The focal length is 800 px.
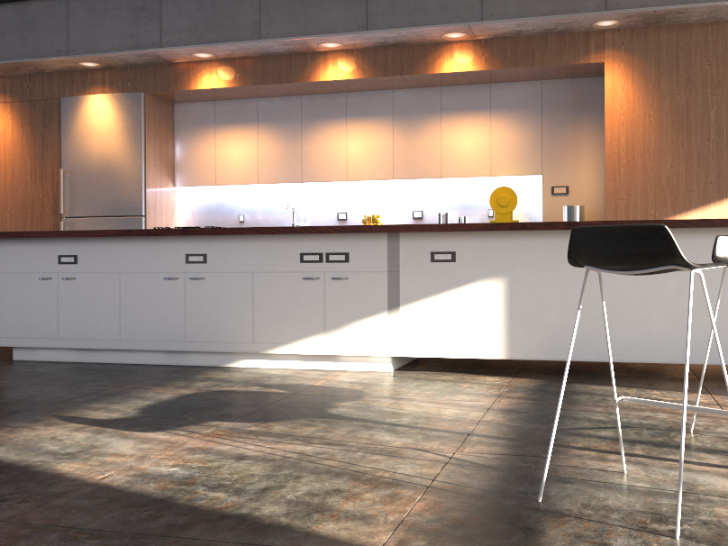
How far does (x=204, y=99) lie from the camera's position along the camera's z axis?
331 inches

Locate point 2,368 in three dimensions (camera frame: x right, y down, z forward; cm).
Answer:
(-249, 66, 561)

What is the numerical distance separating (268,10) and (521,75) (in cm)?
236

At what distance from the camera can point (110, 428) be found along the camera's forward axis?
11.7ft

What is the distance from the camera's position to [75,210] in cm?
828

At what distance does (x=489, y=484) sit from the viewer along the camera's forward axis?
2.59 metres

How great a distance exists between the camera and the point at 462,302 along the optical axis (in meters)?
5.06

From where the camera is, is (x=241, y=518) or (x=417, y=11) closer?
(x=241, y=518)

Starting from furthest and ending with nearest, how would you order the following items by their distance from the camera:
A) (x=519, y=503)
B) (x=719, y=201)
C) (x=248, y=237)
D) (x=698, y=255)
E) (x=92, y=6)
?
(x=92, y=6) → (x=719, y=201) → (x=248, y=237) → (x=698, y=255) → (x=519, y=503)

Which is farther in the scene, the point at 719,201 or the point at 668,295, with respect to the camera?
the point at 719,201

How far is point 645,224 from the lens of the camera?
2.18 meters

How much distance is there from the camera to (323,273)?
17.5 feet

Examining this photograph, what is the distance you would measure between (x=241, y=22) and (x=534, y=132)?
290 cm

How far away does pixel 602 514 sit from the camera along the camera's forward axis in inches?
88.9

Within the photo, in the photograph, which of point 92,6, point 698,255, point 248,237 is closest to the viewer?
point 698,255

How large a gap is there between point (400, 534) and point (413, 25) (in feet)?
17.9

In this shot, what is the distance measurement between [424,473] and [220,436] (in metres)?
1.02

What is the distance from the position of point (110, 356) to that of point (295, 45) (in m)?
3.29

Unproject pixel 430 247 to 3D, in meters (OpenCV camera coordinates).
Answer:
(0.43, -0.17, 5.11)

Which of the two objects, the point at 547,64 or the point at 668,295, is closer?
the point at 668,295

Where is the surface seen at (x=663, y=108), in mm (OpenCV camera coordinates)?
(2534, -1391, 6649)

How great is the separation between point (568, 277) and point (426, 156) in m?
3.25

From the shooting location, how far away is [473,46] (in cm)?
712
